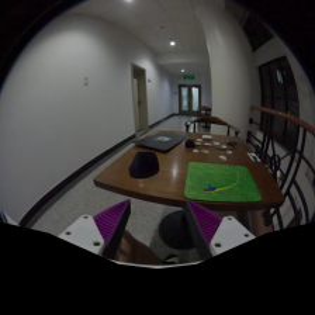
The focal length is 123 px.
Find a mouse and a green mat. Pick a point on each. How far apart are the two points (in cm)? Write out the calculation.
Mouse: pixel (144, 164), depth ≈ 41.4 cm
Green mat: pixel (223, 180), depth ≈ 36.4 cm
Gap across the image ≈ 26.7 cm
Depth gap = 41.4 − 36.4 = 5.0 cm
Total distance = √(gap across the image² + depth gap²) = √(26.7² + 5.0²) = 27.2 cm
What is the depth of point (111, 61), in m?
1.74
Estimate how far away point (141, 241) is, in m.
0.81
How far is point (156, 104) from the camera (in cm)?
457.5
